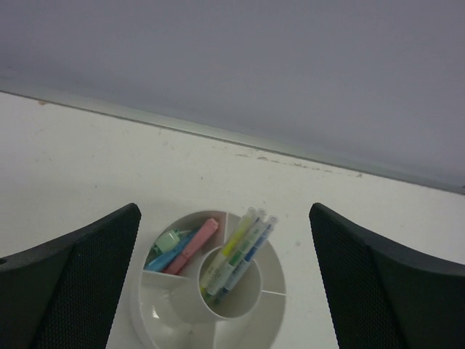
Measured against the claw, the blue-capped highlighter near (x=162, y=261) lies left.
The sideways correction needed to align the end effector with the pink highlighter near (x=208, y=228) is 0.020 meters to the left.
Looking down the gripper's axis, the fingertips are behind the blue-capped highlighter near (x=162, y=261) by 0.037 meters.
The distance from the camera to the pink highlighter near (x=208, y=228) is 0.293 meters.
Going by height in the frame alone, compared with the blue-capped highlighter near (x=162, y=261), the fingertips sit higher.
